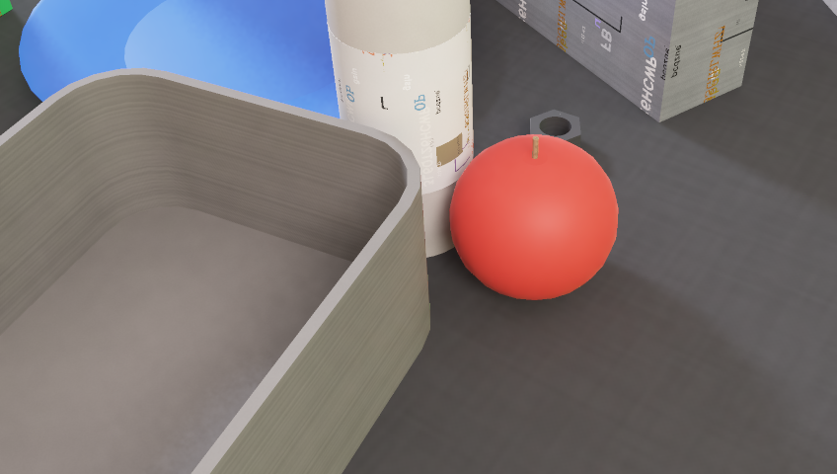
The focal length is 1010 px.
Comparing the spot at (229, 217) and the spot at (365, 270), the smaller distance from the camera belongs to the spot at (365, 270).
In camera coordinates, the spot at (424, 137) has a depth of 0.430 m.
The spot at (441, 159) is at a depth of 0.442 m.
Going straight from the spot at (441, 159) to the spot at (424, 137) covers 0.016 m.
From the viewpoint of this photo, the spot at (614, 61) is 0.557 m away.
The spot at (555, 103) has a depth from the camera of 0.563 m.
